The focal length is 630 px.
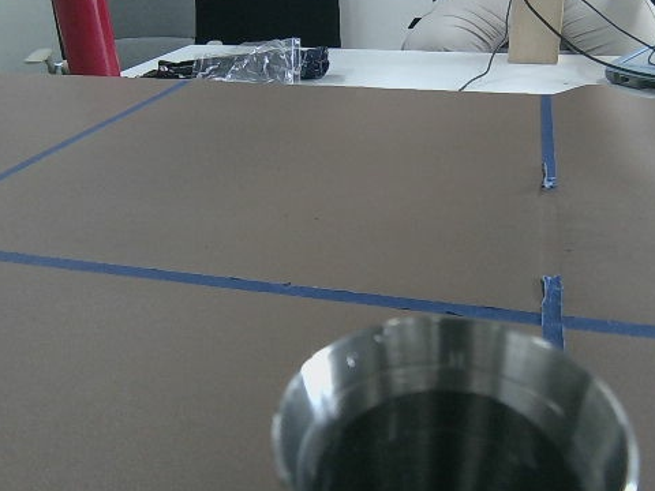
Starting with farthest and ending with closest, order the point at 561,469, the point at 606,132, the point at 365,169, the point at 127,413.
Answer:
the point at 606,132 > the point at 365,169 > the point at 127,413 > the point at 561,469

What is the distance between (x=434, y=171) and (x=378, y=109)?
165 millimetres

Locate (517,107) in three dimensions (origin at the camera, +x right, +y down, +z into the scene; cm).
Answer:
(18.4, -13.4, 60.0)

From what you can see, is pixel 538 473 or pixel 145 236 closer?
pixel 538 473

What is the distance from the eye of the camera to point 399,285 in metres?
0.332

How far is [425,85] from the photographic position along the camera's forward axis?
3.548 feet

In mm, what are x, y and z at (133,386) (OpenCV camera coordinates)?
(-82, 60, 276)

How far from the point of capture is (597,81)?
1052mm

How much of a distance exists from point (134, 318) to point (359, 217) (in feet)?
0.502

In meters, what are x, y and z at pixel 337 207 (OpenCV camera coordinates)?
(0.007, -0.025, 0.420)

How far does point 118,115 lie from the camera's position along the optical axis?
636 millimetres

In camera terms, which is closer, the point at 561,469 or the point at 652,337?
the point at 561,469

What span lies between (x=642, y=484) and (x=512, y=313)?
10.5 cm

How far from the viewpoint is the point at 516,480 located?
0.105 metres

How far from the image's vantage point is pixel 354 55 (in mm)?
1313

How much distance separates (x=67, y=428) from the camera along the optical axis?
0.257 meters

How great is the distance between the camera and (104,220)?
1.385 ft

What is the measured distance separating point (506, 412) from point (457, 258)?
0.258 meters

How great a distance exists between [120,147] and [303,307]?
30.2cm

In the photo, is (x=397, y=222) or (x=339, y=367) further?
(x=397, y=222)

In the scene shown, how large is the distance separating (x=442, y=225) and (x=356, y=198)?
6.9 cm

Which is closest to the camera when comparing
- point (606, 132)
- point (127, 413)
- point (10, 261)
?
point (127, 413)

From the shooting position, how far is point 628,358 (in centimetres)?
27.0
